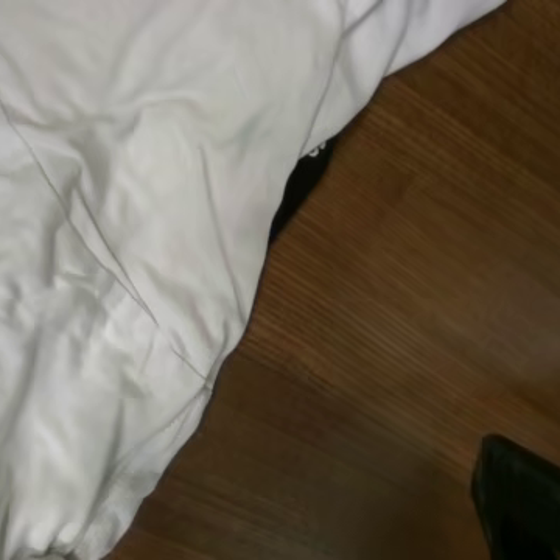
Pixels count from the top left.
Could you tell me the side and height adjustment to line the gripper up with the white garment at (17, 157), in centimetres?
left by 7.0 centimeters / up by 3.6 centimeters

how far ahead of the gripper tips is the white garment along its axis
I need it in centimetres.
9.5 centimeters

